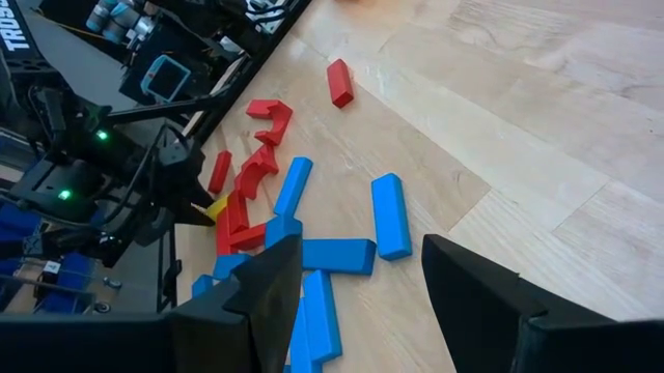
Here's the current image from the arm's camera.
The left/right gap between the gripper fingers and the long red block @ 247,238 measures 116 mm to the left.
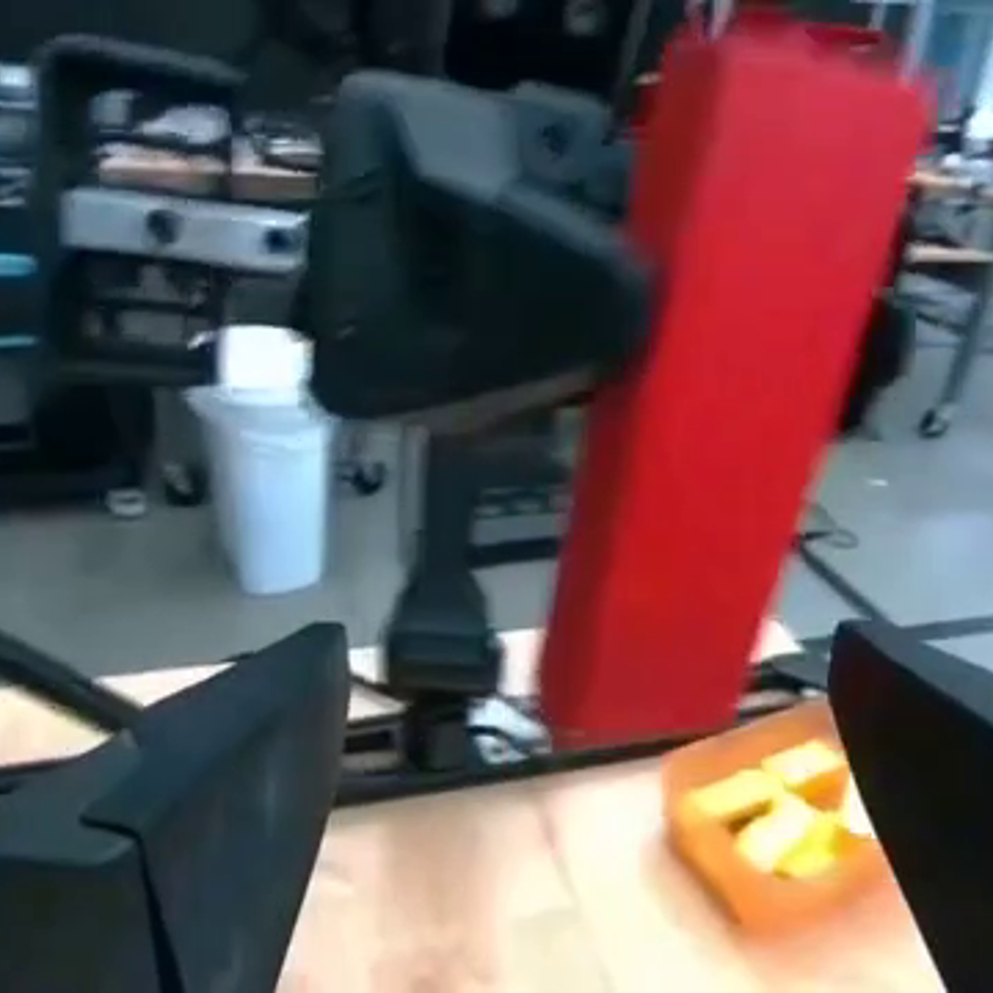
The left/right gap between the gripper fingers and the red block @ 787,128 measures 20 mm to the right.
